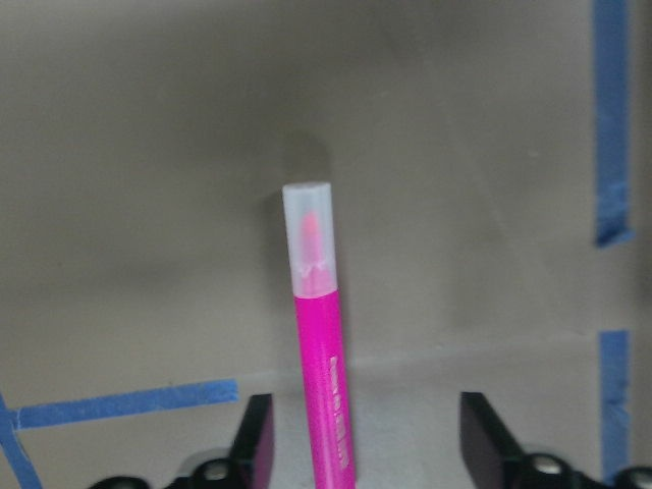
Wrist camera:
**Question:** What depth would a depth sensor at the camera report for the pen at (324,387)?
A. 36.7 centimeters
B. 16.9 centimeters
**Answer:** B.

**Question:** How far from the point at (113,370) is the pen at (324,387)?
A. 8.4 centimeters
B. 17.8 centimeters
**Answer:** A.

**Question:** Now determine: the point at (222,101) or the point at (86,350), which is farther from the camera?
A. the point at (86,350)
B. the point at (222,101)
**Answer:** A.

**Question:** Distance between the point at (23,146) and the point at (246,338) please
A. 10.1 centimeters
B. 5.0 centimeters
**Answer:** A.

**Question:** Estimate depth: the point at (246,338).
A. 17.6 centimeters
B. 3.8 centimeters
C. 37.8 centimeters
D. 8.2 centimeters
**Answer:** A.

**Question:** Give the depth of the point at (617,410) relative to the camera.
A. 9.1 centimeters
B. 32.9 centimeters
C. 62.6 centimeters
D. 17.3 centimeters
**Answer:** D.

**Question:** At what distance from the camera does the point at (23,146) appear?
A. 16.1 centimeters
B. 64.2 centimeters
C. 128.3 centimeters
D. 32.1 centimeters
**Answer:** A.

